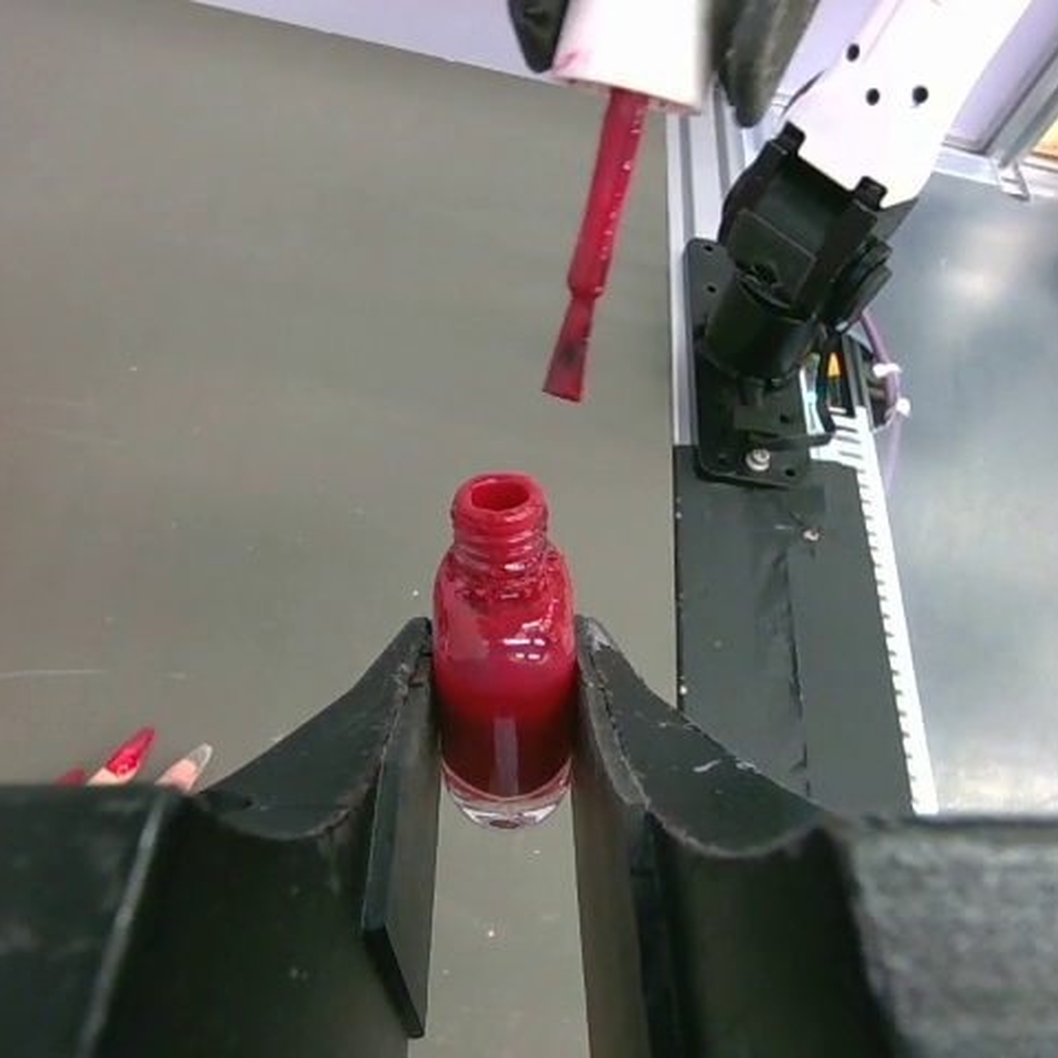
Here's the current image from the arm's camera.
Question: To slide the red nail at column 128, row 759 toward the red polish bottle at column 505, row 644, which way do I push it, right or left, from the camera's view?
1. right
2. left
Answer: 1.

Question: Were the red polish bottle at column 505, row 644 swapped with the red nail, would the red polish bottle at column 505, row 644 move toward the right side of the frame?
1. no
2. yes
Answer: 1.

